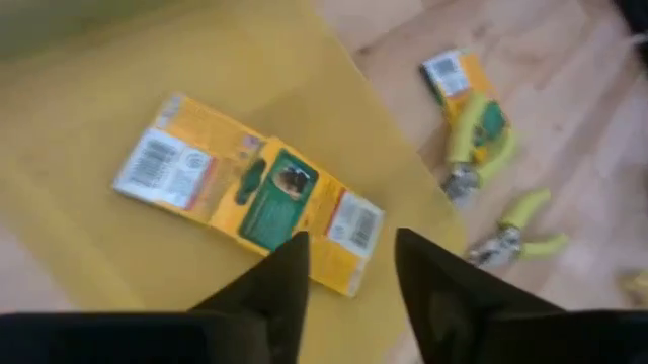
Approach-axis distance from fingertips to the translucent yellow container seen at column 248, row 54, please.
around 170 mm
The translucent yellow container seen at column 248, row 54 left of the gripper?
yes
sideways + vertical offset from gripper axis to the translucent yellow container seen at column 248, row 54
70 mm to the left, 64 mm up
